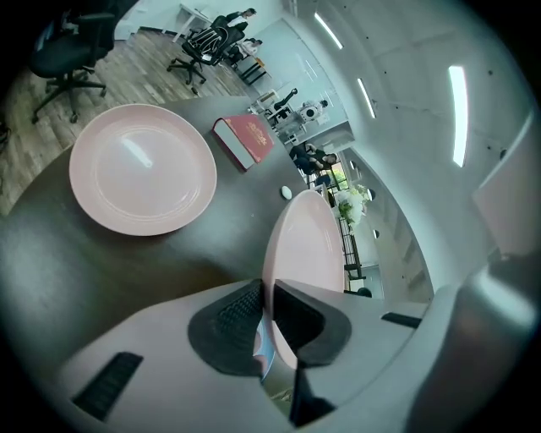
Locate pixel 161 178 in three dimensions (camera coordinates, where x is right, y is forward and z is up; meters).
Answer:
(-0.178, 0.170, 0.066)

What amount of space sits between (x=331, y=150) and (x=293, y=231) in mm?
5488

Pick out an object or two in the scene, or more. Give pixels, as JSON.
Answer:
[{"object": "smaller pink plate", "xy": [141, 167]}]

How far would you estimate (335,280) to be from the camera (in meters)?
0.21

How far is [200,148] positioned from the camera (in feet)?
0.74

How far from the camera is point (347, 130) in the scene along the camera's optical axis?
375.0 centimetres

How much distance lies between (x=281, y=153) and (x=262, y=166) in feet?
0.97

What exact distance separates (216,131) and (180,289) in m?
0.39

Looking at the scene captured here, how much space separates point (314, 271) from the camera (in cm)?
17.6

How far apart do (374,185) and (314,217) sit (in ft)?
17.43

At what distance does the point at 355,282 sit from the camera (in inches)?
78.55

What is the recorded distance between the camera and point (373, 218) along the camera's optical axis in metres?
4.00

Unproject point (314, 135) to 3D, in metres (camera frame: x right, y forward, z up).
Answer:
(1.657, 4.056, 3.030)

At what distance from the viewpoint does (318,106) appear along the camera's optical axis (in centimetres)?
227.3

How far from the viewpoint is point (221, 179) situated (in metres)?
0.29

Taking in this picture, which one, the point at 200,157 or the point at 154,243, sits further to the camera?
the point at 200,157

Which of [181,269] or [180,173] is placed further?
[180,173]

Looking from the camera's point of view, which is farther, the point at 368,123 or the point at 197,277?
the point at 368,123
